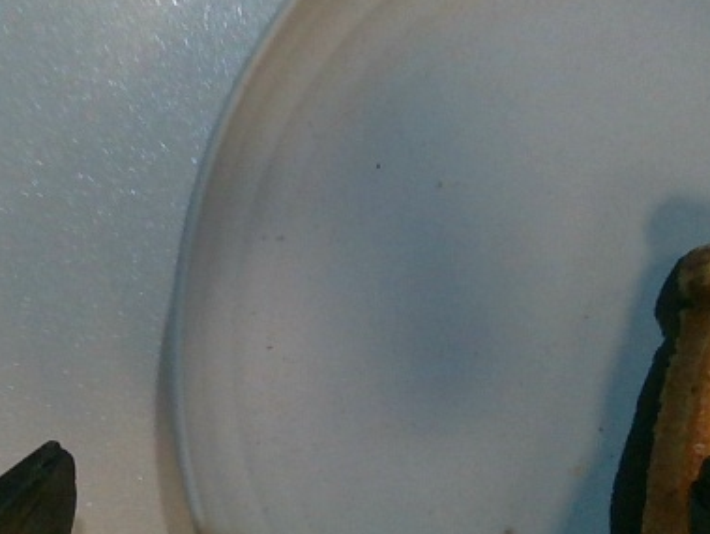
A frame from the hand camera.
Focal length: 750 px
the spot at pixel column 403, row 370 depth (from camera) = 0.143 m.
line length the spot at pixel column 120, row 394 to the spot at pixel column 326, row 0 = 0.081 m.
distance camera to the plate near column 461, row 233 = 0.146 m.
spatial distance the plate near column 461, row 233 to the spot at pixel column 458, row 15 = 0.041 m.
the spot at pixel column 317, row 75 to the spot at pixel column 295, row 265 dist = 0.035 m.
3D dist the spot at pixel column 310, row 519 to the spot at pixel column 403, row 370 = 0.033 m.
